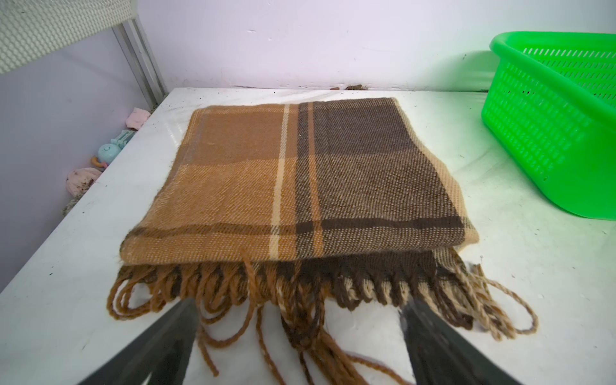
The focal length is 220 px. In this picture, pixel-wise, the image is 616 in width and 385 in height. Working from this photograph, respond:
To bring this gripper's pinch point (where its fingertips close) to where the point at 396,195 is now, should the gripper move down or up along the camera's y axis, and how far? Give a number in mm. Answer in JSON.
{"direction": "up", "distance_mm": 46}

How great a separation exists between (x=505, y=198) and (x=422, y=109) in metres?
0.180

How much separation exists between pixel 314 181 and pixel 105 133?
1.054ft

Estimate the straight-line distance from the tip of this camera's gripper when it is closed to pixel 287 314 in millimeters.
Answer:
58

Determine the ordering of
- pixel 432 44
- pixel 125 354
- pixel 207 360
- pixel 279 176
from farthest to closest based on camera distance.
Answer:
pixel 432 44
pixel 279 176
pixel 207 360
pixel 125 354

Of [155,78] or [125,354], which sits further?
[155,78]

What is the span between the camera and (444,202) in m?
0.168

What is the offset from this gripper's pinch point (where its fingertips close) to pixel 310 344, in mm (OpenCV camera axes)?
(3, 43, 44)

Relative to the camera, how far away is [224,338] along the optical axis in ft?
0.489

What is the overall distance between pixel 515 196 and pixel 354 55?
11.77 inches

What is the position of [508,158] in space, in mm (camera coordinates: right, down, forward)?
(259, -37, 273)

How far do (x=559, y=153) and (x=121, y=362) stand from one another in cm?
34.7

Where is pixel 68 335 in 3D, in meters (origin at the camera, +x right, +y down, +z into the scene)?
(-0.166, 0.096, 0.151)

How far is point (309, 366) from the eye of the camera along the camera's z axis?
0.138 metres

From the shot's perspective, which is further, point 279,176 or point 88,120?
point 88,120

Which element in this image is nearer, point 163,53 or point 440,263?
point 440,263

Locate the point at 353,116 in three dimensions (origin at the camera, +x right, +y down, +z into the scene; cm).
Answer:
(6.0, -8.5, 26.6)

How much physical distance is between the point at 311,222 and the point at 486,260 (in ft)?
0.519

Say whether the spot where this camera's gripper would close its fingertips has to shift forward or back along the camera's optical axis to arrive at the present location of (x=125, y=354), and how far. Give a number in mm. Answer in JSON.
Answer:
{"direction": "back", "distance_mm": 31}

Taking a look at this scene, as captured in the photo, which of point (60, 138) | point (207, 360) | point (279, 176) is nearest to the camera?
point (207, 360)

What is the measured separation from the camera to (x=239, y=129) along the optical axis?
10.36 inches

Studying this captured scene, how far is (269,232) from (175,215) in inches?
3.23

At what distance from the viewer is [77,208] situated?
0.224m

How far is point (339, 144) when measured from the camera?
0.233m

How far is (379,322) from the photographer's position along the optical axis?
15.5 centimetres

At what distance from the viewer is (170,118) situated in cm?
33.8

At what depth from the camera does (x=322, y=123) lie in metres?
0.259
